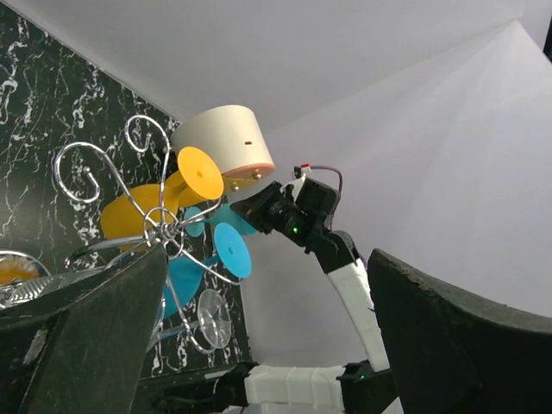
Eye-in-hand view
Find out if point x=317, y=53 is farther than 2 meters from the camera
Answer:
no
Tell me how far into the scene point x=518, y=290 sits, measured from the camera.
Answer:
0.722 meters
What depth would a depth sensor at the camera report for point x=496, y=131?
Answer:
0.824 meters
Point x=305, y=90 or point x=429, y=315, farther from camera?
Answer:
point x=305, y=90
Work out how far point x=496, y=131 is from point x=46, y=196.
Answer:
0.994 meters
